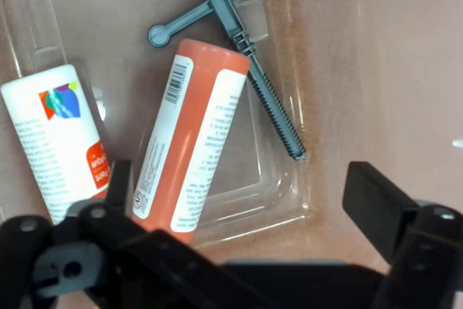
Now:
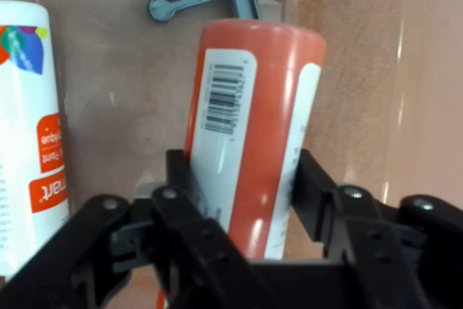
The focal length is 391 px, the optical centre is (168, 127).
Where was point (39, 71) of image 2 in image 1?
[78, 115]
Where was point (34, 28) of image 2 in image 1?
[67, 85]
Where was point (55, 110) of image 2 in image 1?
[97, 139]
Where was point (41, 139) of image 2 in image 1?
[91, 164]
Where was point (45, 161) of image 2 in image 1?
[98, 180]
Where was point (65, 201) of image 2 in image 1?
hidden
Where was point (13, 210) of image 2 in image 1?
hidden
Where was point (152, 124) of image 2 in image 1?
hidden
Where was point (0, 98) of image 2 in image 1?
[55, 143]
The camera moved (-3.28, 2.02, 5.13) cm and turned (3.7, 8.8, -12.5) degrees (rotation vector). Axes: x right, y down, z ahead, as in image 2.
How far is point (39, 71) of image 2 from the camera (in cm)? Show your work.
In image 1: (78, 115)
Lens distortion: small
Corrected for the turn = (78, 115) rotated by (-3.7, -8.8, 12.5) degrees = (15, 113)
Shift in y = 113 − 71 = 42 px
Pixels from centre = 113 − 127 = -14 px
Depth = (focal length × move down − pixels from centre × move ahead) / shift = (391 × 2.02 − (-14) × 5.13) / 42 = (789.82 − (-71.82)) / 42 = 861.64 / 42 = 20.5 cm
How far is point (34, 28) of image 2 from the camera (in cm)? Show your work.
In image 1: (67, 85)
Lens distortion: small
Corrected for the turn = (67, 85) rotated by (-3.7, -8.8, 12.5) degrees = (11, 80)
Shift in y = 80 − 28 = 52 px
Pixels from centre = 80 − 127 = -47 px
Depth = (focal length × move down − pixels from centre × move ahead) / shift = (391 × 2.02 − (-47) × 5.13) / 52 = (789.82 − (-241.11)) / 52 = 1030.93 / 52 = 19.8 cm
